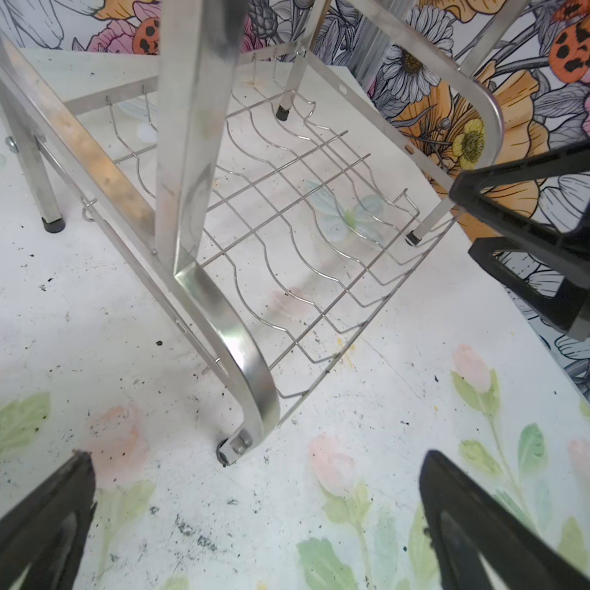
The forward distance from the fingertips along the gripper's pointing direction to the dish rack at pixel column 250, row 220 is 278 mm.
